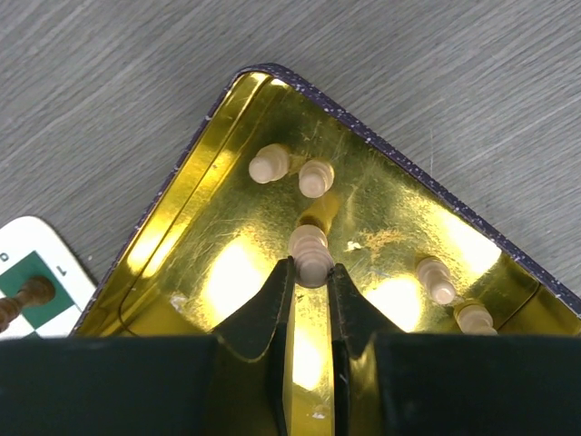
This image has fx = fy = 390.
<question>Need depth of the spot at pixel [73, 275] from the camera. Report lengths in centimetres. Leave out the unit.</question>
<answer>23.0</answer>
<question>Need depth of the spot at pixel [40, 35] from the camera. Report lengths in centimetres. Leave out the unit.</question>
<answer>19.8</answer>
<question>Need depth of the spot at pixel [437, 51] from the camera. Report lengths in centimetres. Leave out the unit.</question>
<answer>17.1</answer>
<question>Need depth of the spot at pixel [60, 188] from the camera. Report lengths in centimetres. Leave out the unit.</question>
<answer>21.8</answer>
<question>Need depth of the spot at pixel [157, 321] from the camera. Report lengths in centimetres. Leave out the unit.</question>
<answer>22.4</answer>
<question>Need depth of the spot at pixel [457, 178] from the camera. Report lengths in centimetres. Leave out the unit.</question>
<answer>18.4</answer>
